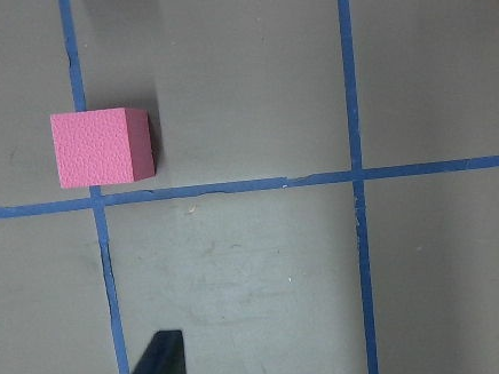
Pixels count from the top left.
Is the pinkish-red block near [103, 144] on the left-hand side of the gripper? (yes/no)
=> Yes.
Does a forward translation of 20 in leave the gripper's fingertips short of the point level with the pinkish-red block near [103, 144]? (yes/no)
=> No.
